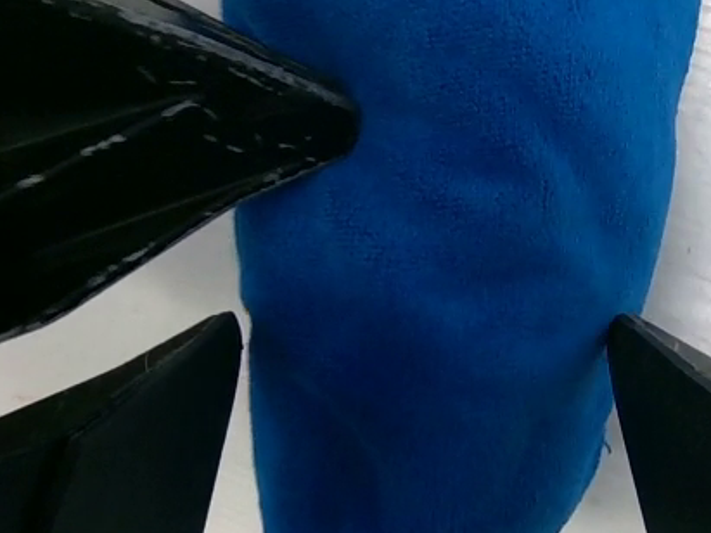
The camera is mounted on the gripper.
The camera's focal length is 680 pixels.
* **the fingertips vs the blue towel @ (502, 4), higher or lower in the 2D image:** lower
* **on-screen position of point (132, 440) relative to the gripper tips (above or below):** below
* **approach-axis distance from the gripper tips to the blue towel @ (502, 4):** 1.1 in
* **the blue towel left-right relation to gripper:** right
